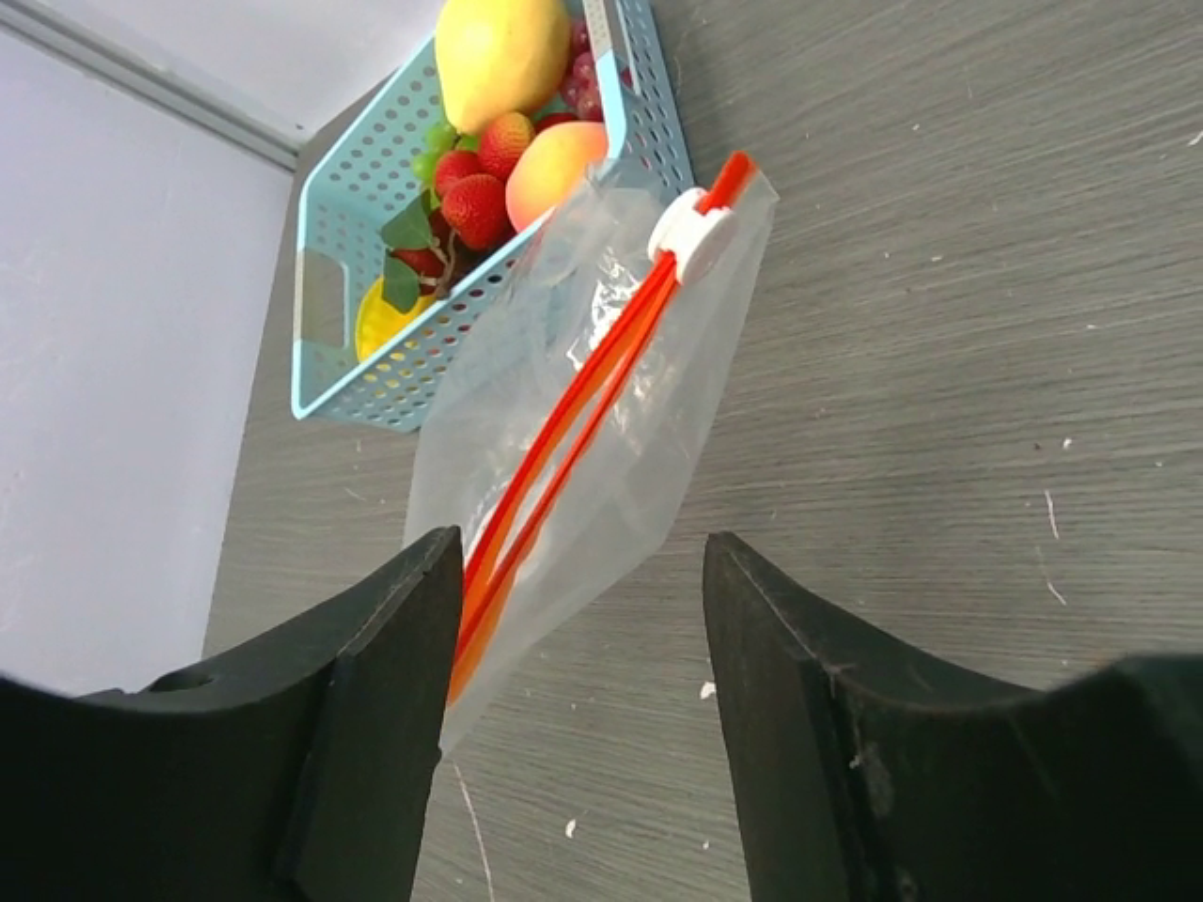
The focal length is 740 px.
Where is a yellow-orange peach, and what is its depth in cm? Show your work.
Pixel: (561, 151)
Edges: (508, 212), (593, 122)
Size in pixels = √((593 - 508)² + (212 - 122)²) = 124 px
Actual size ≈ 6.1 cm
Depth = focal length · actual size / size in pixels = 740 · 6.1 / 124 = 36.4 cm
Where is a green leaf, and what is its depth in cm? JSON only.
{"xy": [406, 233], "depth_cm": 41.6}
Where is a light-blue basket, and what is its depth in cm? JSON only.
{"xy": [361, 183], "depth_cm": 56.0}
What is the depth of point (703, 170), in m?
0.392
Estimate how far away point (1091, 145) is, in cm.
26.4
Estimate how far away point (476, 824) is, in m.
0.405
